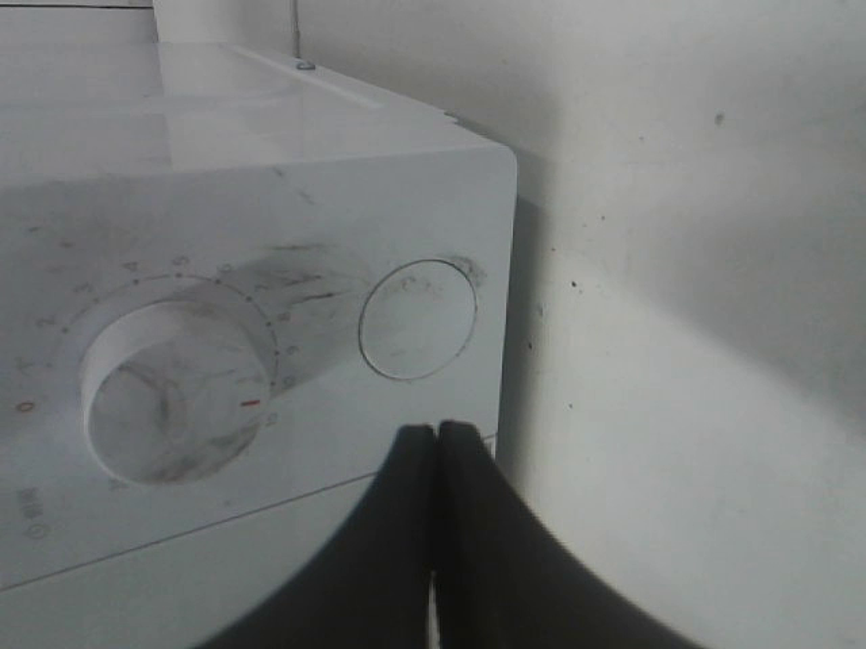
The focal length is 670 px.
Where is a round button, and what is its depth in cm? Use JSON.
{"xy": [417, 318], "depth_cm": 18.4}
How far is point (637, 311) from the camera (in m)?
0.174
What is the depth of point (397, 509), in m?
0.087
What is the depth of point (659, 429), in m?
0.174
